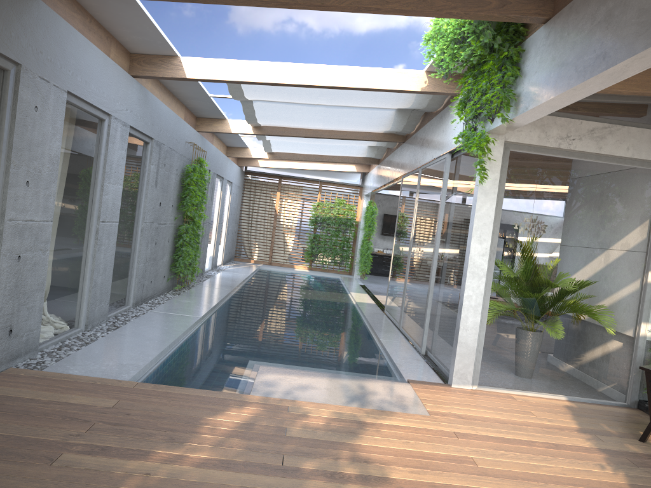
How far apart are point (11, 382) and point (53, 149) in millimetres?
2049

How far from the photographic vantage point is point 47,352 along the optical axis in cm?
543

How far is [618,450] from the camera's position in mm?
4636

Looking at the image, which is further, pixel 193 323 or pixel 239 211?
pixel 239 211

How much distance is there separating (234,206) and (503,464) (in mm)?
14580

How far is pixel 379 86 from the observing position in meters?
7.14

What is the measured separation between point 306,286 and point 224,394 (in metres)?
9.86

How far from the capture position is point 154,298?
9.28 m

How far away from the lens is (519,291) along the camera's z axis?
6.03 m

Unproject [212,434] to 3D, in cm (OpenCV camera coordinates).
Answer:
(-78, 131, 388)

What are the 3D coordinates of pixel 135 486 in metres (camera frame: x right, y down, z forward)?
(-1.02, 1.31, 3.04)

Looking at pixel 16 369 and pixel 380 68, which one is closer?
pixel 16 369

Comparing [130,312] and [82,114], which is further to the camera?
[130,312]

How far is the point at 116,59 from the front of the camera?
6587 mm

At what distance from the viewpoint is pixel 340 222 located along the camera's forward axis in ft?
63.2

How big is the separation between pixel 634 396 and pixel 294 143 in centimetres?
985

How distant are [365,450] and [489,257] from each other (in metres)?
2.81

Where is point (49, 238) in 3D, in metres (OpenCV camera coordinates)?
(-2.56, -0.05, 5.23)

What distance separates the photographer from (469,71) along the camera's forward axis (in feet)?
20.1

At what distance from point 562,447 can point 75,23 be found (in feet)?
19.0

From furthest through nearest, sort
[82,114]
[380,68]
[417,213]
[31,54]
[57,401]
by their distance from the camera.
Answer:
[417,213] → [380,68] → [82,114] → [31,54] → [57,401]

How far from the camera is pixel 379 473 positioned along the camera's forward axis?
360 centimetres

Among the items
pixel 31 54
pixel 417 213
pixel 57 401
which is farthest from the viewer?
pixel 417 213
